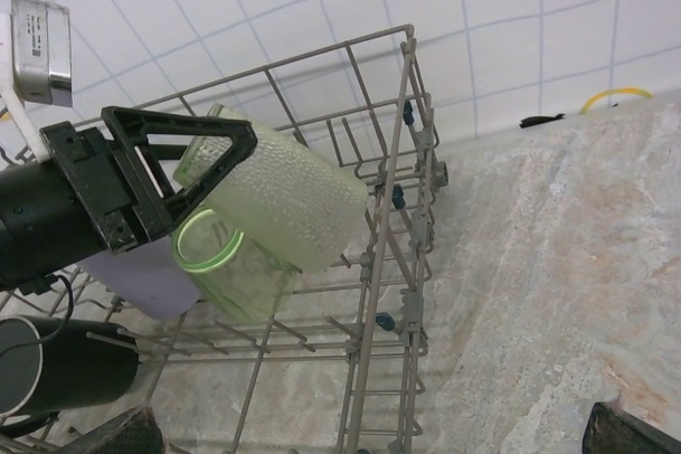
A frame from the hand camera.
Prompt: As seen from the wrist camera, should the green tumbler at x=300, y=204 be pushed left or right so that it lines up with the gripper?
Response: Right.

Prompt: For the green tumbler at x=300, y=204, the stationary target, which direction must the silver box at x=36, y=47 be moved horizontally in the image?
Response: Right.

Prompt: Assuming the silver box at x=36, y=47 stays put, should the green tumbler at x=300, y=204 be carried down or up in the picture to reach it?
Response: Up.

